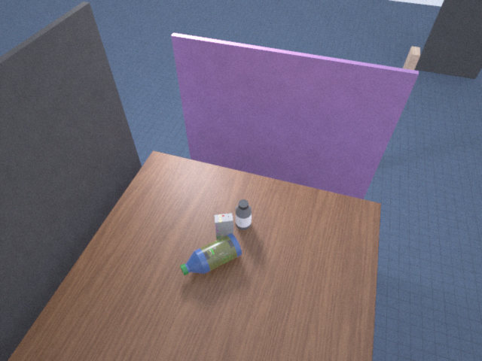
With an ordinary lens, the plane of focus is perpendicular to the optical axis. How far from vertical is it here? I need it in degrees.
49 deg.
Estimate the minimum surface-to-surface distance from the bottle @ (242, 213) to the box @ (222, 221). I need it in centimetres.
2 cm.
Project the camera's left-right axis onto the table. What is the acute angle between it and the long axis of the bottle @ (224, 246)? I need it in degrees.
30 deg.
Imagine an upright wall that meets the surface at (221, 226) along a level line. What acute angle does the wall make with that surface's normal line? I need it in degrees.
90 deg.
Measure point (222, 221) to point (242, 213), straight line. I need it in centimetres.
7 cm.
